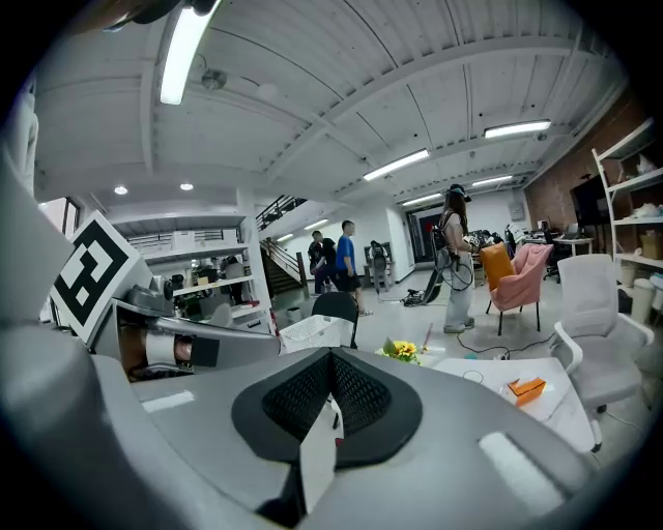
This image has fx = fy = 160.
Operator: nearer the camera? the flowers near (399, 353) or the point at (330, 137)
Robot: flowers near (399, 353)
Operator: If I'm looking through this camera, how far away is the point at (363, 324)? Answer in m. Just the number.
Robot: 2.303
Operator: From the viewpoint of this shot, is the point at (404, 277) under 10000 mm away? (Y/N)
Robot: Y
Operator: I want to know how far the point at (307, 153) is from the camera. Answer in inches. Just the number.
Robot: 89.7
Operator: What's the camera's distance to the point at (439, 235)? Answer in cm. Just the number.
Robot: 136.8
